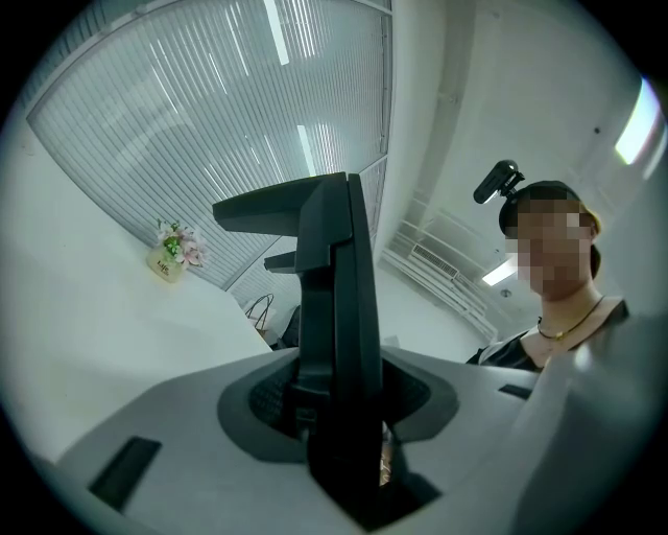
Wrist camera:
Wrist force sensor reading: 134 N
### farther from camera: the point located at (334,293) than the point at (399,212)? (Y/N)
N

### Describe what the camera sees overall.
A fisheye view shows a bright indoor room with white surfaces, ceiling lights and a large ribbed, translucent panel. A black gripper part stands up in the middle of the view. A person with a blurred face and a device strapped to their head is on the right.

### is the camera less than 20 ft away from the point at (446,334)
(Y/N)
Y

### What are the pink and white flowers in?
The flowers are in a small pale vase with dark lettering on it.

### Tell me how far into the scene the point at (451,223) sits, measured from the camera. Use a full sentence.
The estimated depth of the point at (451,223) from the camera is 6.9 ft.

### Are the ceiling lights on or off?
The ceiling lights are on.

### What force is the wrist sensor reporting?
The wrist sensor is reporting 134 N.

### Which one is farther, camera-wise: the point at (335,269) or the point at (388,236)? Use a full sentence.
Ranking the point at (335,269) and the point at (388,236) by depth, the farther comes out as the point at (388,236).

